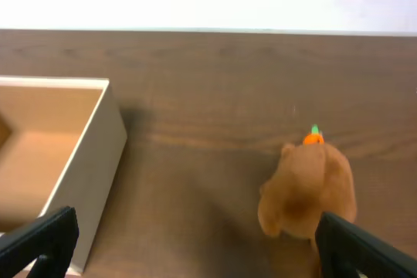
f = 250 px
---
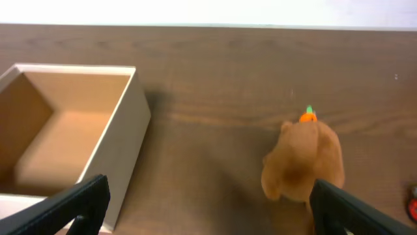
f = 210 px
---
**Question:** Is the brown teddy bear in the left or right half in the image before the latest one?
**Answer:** right

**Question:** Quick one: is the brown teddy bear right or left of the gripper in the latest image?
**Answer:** right

